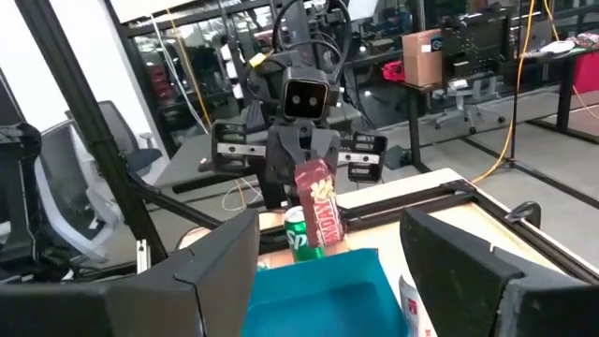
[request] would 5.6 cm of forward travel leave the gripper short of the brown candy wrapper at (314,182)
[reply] yes
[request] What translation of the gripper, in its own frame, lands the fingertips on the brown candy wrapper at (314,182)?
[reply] 0.5 cm left, 3.1 cm down, 10.8 cm forward
